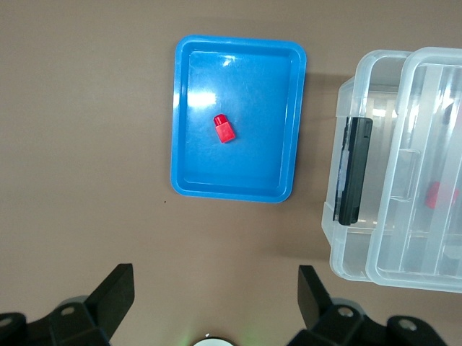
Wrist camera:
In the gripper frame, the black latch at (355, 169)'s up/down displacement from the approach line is 4.7 cm up.
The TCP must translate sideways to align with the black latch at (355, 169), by 20.6 cm right.
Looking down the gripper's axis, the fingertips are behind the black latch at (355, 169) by 28.9 cm.
